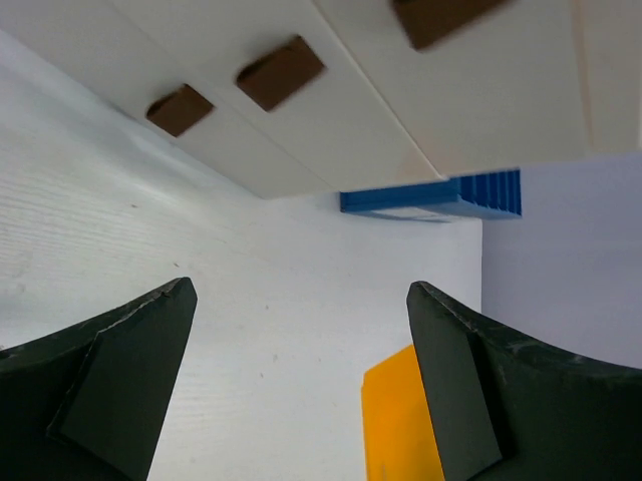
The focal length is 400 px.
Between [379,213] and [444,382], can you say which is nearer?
[444,382]

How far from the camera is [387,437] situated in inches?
19.32

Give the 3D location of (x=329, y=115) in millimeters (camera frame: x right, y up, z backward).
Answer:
(8, 66, -201)

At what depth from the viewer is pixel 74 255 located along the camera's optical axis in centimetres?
21.6

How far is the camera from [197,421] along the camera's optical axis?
27.5 cm

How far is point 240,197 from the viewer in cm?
31.5

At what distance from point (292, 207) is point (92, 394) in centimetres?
29.1

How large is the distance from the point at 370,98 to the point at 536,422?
0.509ft

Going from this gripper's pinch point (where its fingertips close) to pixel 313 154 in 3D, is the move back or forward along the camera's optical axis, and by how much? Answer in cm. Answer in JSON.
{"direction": "forward", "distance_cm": 9.3}

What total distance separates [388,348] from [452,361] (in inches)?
16.55

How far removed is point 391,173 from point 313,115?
71 mm

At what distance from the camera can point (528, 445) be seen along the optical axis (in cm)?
6.7

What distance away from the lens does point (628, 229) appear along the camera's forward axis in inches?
31.06

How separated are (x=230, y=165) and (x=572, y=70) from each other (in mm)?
207

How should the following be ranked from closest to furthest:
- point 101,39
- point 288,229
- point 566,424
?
point 566,424, point 101,39, point 288,229

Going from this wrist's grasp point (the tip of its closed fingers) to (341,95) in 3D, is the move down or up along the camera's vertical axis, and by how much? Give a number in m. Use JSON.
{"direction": "up", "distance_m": 0.087}

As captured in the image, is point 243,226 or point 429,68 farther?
point 243,226

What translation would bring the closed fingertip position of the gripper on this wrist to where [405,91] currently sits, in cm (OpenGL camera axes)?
(4.7, 8.6, -2.7)

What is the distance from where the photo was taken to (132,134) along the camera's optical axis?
0.24m

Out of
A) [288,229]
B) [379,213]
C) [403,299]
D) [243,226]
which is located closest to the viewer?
[243,226]

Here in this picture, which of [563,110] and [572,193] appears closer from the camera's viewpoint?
[563,110]

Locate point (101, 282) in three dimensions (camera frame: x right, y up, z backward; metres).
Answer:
(-0.123, -0.022, -0.228)

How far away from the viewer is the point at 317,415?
38.3cm

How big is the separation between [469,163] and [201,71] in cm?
15.2

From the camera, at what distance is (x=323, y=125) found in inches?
8.27

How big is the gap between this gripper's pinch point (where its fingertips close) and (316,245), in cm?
24.4

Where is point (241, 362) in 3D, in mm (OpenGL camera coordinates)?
(-57, -93, -310)
